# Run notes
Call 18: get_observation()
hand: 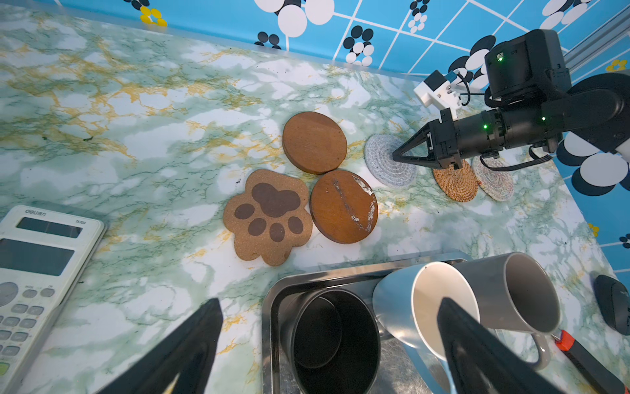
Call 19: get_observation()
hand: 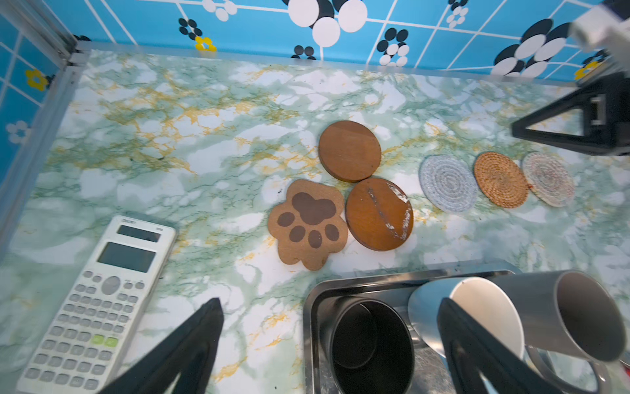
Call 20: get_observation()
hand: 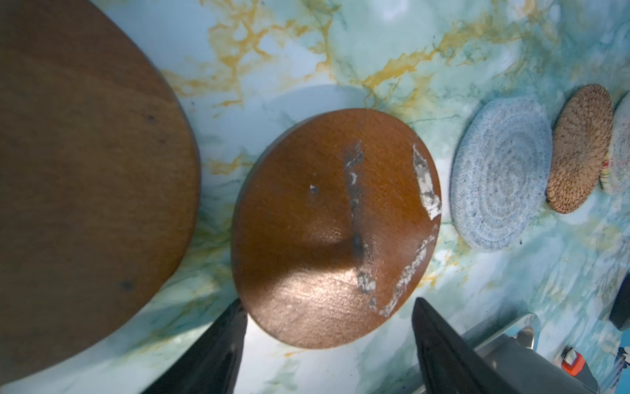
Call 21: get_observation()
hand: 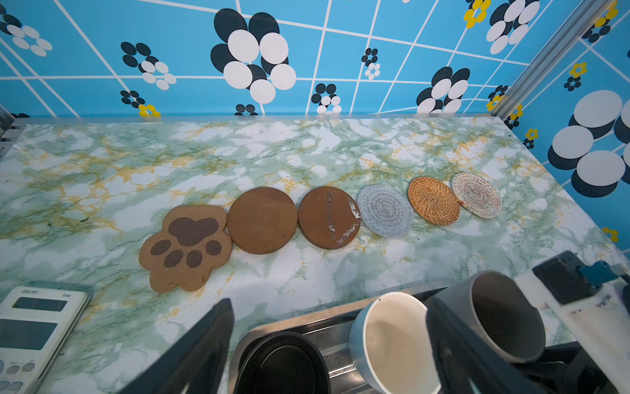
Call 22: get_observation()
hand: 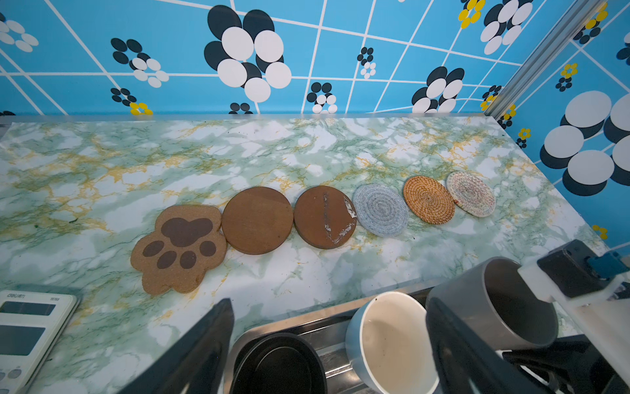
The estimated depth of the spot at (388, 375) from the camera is 0.256 metres.
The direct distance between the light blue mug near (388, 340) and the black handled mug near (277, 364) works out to 0.140 metres.
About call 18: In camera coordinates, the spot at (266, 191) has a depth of 0.312 metres.
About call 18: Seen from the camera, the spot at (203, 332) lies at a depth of 0.083 metres.
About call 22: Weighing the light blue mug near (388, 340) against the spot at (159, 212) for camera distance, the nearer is the light blue mug near (388, 340).
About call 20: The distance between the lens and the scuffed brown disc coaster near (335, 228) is 0.096 metres.
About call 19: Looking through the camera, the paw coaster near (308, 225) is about 0.325 metres away.
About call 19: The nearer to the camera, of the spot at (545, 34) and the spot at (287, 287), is the spot at (287, 287).
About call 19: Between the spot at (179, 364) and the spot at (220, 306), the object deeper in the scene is the spot at (220, 306).
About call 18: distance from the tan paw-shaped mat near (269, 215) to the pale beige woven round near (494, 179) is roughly 0.473 metres
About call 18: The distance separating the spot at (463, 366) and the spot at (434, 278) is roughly 0.200 metres.
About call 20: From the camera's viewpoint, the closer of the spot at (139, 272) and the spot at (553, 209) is the spot at (139, 272).
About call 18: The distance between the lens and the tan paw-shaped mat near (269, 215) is 0.301 metres.
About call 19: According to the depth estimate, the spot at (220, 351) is 0.260 metres from the camera.
